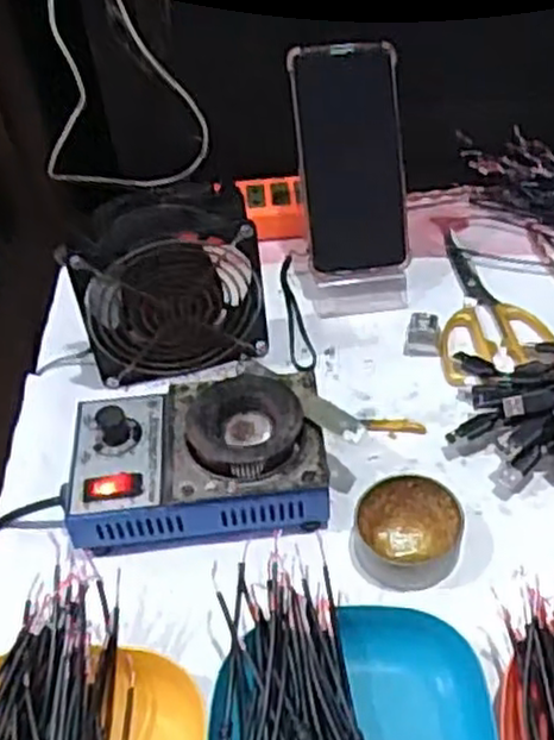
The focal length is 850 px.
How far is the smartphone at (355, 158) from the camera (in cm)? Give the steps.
Opposite edges: (340, 43), (356, 272)
Actual size parallel to the image plane ≈ 17.2 cm
Size in the image = √((356 − 340)² + (272 − 43)²) = 230 px
Depth = focal length × actual size / size in the image = 850 × 17.2 / 230 = 63.6 cm
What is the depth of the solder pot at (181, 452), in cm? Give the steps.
Opposite edges: (64, 489), (327, 457)
Actual size parallel to the image plane ≈ 16.1 cm
Size in the image = √((327 − 64)² + (489 − 457)²) = 265 px
Depth = focal length × actual size / size in the image = 850 × 16.1 / 265 = 51.6 cm
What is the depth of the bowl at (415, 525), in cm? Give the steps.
Opposite edges: (408, 474), (408, 591)
Actual size parallel to the image plane ≈ 7.0 cm
Size in the image = 591 − 474 = 117 px
Depth = focal length × actual size / size in the image = 850 × 7.0 / 117 = 50.9 cm
